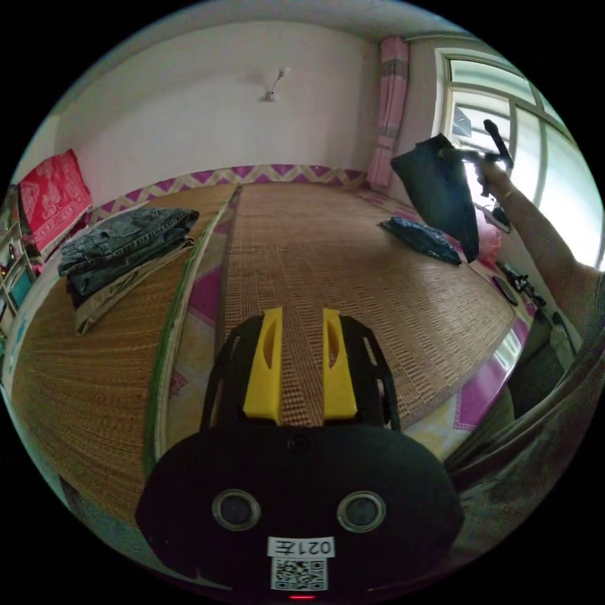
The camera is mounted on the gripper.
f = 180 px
Question: How far would I have to move to get from the spot at column 435, row 365 to the spot at column 270, row 200 in a straight line in cm? Round it.
Answer: around 113 cm

Question: How far would I have to move to get from the spot at column 195, row 245 to the spot at column 401, row 381 in a straight line in cm? Round it.
Answer: around 61 cm

Question: How far would I have to move to get from the spot at column 174, row 344 to the spot at column 367, row 261 in a straight line in cm? Round it.
Answer: around 51 cm

Question: From the camera's viewpoint, is the spot at column 195, row 245 closer in than the spot at column 174, row 344? (Y/N)
Answer: N

Question: Please identify which of the spot at column 435, row 365 and the spot at column 277, row 254 is nearest the camera.
Answer: the spot at column 435, row 365

